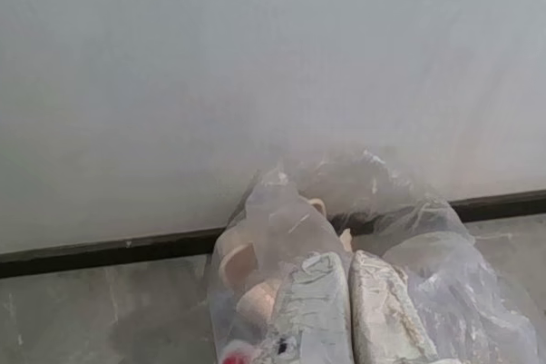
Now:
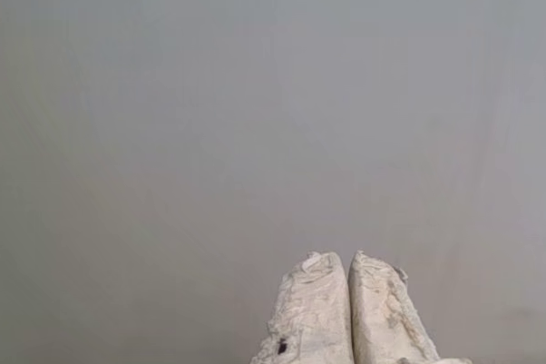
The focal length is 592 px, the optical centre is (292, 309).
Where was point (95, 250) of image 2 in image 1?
[5, 58]
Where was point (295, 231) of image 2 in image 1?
[287, 25]
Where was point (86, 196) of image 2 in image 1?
out of view
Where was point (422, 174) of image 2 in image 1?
out of view
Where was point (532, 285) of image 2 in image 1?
out of view
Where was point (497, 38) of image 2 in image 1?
out of view
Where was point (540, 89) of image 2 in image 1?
out of view
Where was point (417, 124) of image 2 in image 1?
out of view
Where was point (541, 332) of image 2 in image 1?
out of view
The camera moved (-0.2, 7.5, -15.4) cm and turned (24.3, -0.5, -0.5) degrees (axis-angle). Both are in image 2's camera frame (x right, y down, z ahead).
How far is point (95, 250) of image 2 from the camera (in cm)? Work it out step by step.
Same point in image 1: (5, 58)
Lens distortion: small
With the camera's turn undone = (5, 58) rotated by (-24.3, 0.5, 0.5) degrees = (35, 321)
Shift in y = 321 - 250 = 71 px
Pixels from centre = 321 - 309 = 12 px
Depth = (focal length * move down - pixels from centre * move ahead) / shift = (592 * 7.5 - 12 * (-15.4)) / 71 = (4440 - (-184.8)) / 71 = 4624.8 / 71 = 65.1 cm
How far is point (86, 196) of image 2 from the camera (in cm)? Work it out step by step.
Same point in image 1: out of view, so can't triangulate
Estimated depth ~ 61.5 cm
